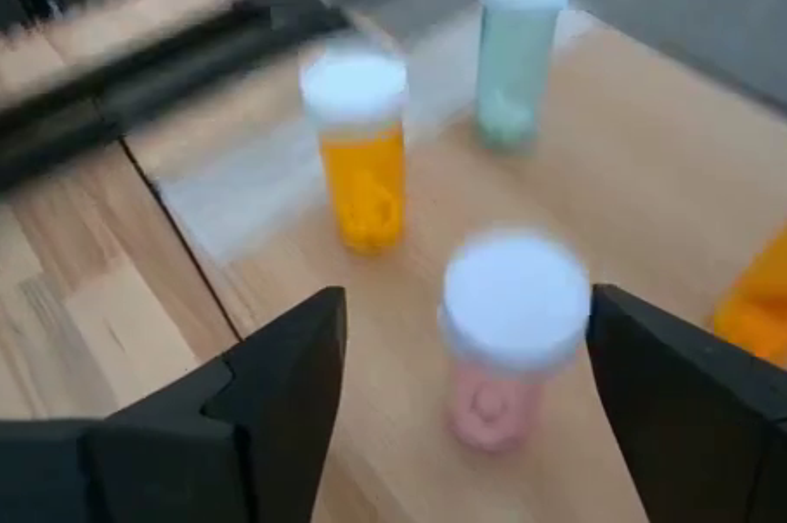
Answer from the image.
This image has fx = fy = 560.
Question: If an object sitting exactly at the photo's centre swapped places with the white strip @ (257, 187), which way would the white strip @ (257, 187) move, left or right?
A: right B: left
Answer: A

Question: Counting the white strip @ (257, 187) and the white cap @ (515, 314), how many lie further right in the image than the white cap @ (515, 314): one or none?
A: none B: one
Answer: A

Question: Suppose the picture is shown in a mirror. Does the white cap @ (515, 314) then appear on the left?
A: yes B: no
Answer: A

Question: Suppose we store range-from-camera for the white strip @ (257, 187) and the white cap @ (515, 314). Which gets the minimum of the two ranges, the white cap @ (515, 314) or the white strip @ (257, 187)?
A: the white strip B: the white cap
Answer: B

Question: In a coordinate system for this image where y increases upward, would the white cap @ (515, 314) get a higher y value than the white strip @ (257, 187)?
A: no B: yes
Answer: A

